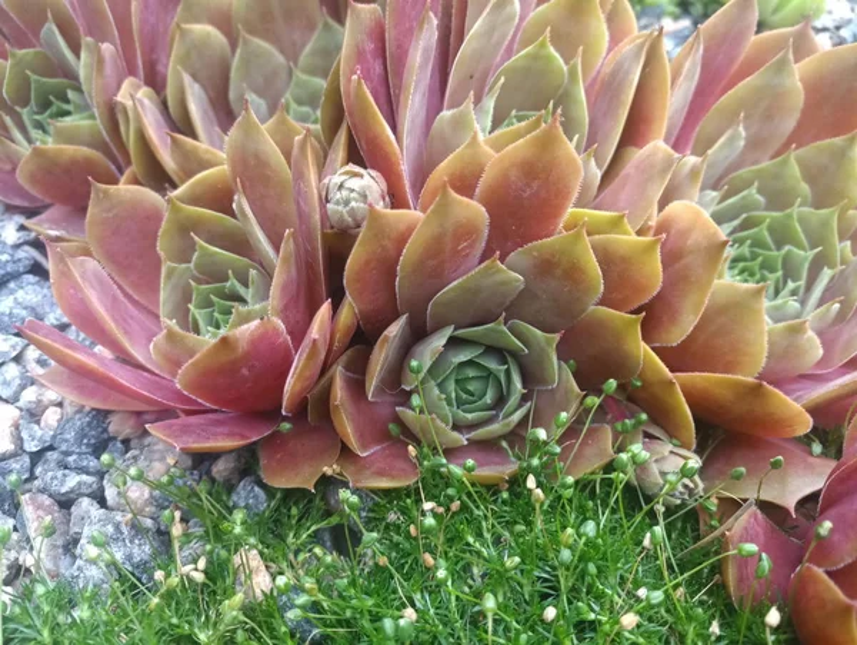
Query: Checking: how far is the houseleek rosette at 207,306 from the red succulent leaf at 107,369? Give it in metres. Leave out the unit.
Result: 0.032
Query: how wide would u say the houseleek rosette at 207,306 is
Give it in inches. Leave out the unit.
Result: 2.9
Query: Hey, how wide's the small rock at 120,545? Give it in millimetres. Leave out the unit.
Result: 18
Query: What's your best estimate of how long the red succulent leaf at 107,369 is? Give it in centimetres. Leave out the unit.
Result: 4.3
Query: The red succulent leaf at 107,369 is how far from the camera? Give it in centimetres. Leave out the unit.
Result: 27.2
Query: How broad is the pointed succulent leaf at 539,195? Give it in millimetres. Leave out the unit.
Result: 19
